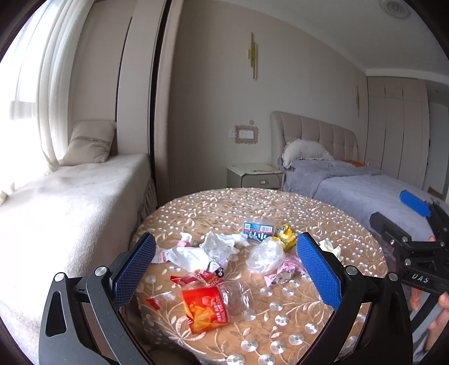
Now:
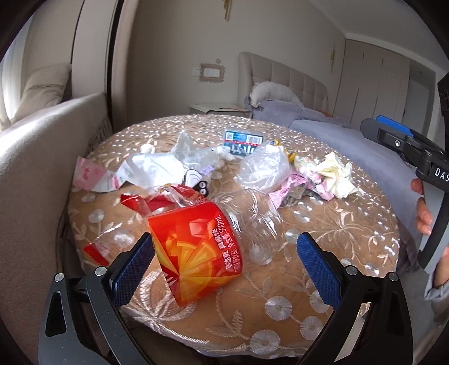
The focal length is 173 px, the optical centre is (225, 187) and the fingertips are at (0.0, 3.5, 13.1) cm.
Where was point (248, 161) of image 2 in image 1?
[255, 252]
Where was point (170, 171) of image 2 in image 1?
[200, 259]
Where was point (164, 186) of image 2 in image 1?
[195, 272]
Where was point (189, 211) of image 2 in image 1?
[203, 291]
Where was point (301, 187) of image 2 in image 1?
[290, 272]
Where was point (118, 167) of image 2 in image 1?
[165, 246]
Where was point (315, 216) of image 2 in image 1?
[300, 291]
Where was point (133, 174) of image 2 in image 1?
[177, 259]
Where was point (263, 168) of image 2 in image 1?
[264, 258]
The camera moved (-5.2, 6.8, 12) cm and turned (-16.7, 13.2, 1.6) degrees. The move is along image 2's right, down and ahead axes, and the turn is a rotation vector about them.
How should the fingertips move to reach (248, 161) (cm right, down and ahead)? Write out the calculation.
Same point in image 1: (255, 252)
Lens distortion: too large to triangulate
Depth by eye ≈ 24.3 cm
Right of the camera ≈ 3.3 cm
Down from the camera ≈ -3.8 cm
Offset = (right, down, depth) - fingertips = (3.3, -3.8, 24.3) - (0.0, 3.5, 13.1) = (3.3, -7.3, 11.2) cm
If I closed now, would that point be between the fingertips? no
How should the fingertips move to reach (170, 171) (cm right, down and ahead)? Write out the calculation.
Same point in image 1: (200, 259)
Lens distortion: too large to triangulate
Depth by eye ≈ 19.7 cm
Right of the camera ≈ -6.5 cm
Down from the camera ≈ -2.0 cm
Offset = (right, down, depth) - fingertips = (-6.5, -2.0, 19.7) - (0.0, 3.5, 13.1) = (-6.5, -5.5, 6.6) cm
If I closed now, would that point be between the fingertips? no
